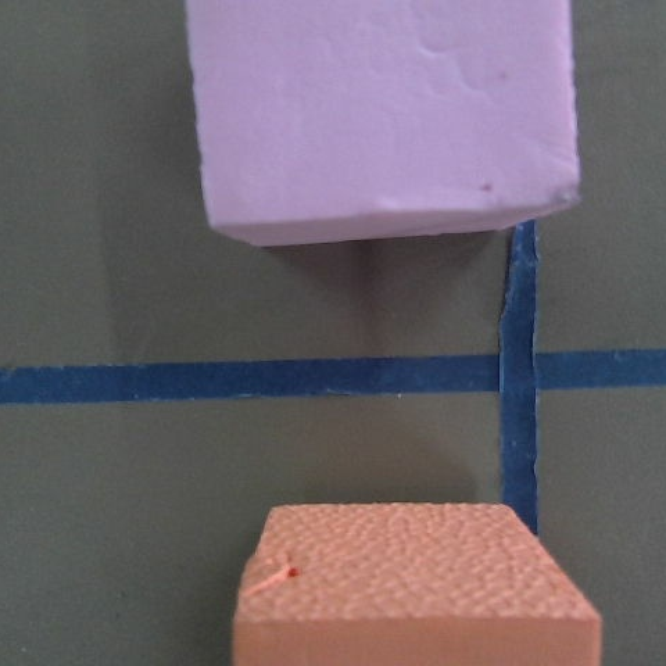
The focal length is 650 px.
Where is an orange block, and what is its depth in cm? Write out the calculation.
Position in the image: (347, 583)
Edges: (242, 584), (573, 584)
Size in pixels = 573 - 242 = 331 px
True size ≈ 5.7 cm
Distance = focal length * true size / size in pixels = 650 * 5.7 / 331 = 11.2 cm
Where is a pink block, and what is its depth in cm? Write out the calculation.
Position in the image: (360, 118)
Edges: (199, 124), (573, 104)
Size in pixels = sqrt((573 - 199)^2 + (124 - 104)^2) = 375 px
True size ≈ 6.1 cm
Distance = focal length * true size / size in pixels = 650 * 6.1 / 375 = 10.6 cm
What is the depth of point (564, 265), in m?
0.166
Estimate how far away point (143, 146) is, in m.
0.163
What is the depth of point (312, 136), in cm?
10.5
